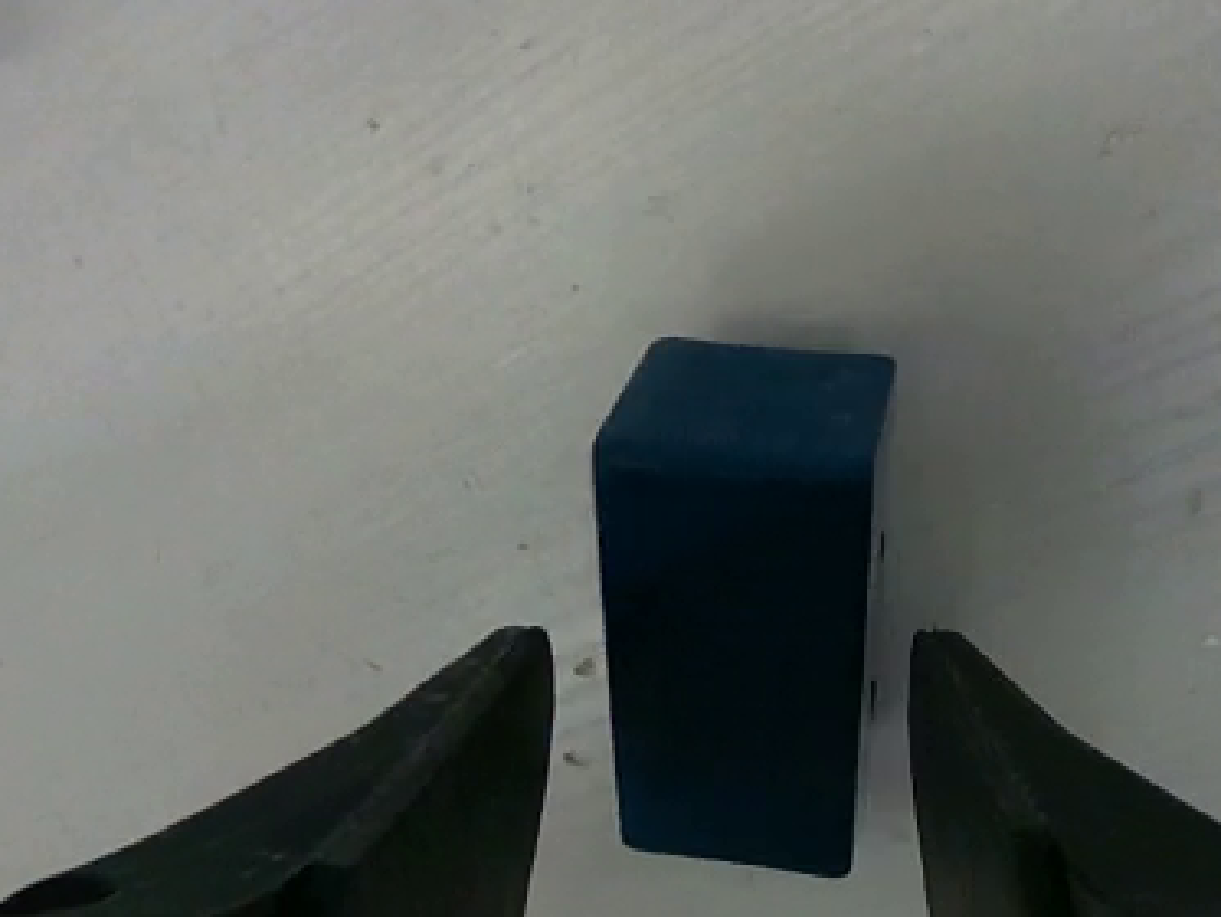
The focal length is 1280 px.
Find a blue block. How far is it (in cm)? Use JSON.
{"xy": [741, 571], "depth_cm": 13.6}
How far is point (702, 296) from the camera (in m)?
0.174
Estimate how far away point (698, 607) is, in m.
0.139
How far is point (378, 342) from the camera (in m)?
0.180
